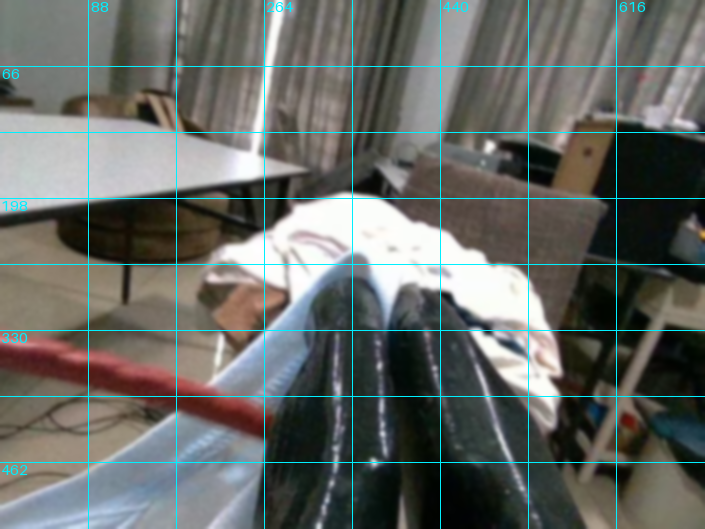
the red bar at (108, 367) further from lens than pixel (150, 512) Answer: nope
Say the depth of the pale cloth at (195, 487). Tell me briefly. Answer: It's about 4.1 in away.
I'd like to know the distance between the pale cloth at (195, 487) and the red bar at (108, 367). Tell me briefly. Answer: Roughly 1.5 in in a straight line.
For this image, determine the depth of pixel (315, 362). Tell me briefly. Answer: It's 2.7 in away.
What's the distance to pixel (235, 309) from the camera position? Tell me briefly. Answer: It's 21.1 in away.
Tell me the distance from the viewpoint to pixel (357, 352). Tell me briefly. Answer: The depth is 2.7 in.
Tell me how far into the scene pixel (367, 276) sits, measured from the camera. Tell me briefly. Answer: 3.7 in.
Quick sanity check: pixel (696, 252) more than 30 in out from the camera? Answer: yep
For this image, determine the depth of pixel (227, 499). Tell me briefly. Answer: Estimated at 4.1 in.
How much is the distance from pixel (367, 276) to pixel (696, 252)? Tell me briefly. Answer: Roughly 58.7 in in a straight line.
